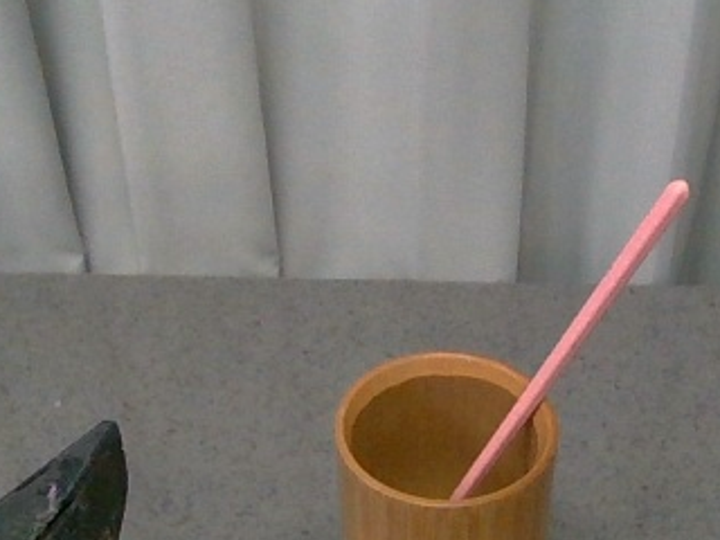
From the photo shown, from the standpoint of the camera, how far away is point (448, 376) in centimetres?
36.0

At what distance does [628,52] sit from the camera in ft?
1.83

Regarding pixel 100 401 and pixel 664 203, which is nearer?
pixel 664 203

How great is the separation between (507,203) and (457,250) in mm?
48

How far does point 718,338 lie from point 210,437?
1.071ft

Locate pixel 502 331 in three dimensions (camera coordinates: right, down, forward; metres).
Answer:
(0.094, 0.040, 0.584)

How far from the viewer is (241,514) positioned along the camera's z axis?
463 mm

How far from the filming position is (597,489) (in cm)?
46.7

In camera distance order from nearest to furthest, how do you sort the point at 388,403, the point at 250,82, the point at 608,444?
the point at 388,403
the point at 608,444
the point at 250,82

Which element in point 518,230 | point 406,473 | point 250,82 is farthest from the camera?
point 518,230

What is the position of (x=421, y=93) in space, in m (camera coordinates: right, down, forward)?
(0.040, -0.112, 0.564)

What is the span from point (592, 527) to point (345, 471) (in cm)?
18.6

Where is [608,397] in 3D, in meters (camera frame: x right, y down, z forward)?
(0.148, 0.075, 0.528)

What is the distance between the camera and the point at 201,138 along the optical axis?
0.58 m

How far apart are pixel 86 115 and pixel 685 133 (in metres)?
0.40

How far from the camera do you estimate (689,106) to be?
559 millimetres

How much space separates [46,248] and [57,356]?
0.11 metres

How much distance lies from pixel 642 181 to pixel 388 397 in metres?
0.32

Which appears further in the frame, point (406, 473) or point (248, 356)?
point (248, 356)

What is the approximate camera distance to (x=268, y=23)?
57.4 centimetres

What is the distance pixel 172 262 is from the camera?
25.43 inches

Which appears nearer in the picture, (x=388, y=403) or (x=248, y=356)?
(x=388, y=403)

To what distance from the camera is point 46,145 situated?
1.992ft
